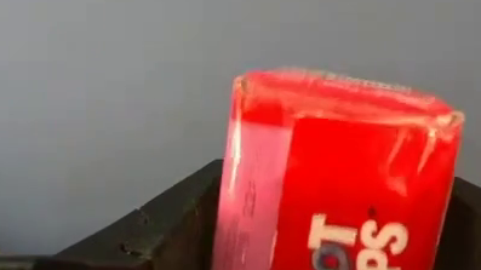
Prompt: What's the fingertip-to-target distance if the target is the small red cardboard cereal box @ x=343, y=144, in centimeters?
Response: It's 4.3 centimeters.

